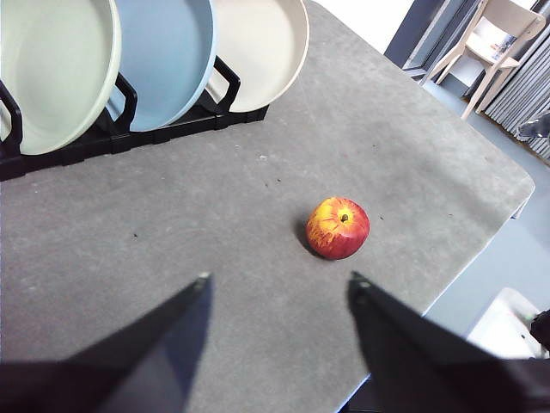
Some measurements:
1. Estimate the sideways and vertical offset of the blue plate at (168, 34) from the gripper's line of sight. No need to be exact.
Adjust 14 cm to the left and 10 cm up.
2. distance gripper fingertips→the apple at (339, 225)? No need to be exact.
I'd put it at 32 cm.
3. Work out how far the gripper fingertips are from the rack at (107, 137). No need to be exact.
About 40 cm straight-line.
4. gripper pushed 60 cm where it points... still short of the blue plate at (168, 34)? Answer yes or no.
no
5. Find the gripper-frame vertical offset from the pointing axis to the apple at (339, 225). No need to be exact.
In the gripper's frame, the vertical correction needed to align with the apple at (339, 225) is 10 cm down.
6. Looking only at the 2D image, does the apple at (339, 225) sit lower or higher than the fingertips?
The apple at (339, 225) is higher in the 2D image.
